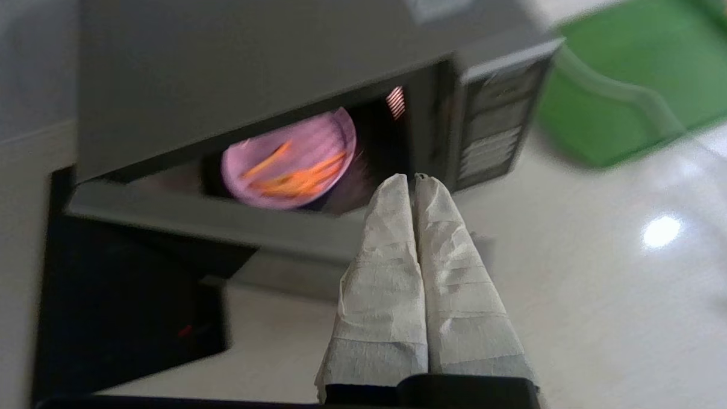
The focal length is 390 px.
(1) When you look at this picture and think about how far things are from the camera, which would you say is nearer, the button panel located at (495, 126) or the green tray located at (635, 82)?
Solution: The nearer one is the button panel.
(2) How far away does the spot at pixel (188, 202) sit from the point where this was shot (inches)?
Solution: Looks like 14.0 in.
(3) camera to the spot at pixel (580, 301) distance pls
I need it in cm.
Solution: It's 51.9 cm away.
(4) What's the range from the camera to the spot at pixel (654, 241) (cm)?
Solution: Estimated at 53.3 cm.
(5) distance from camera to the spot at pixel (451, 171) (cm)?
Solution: The depth is 50.2 cm.
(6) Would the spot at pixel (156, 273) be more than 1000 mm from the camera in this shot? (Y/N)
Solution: N
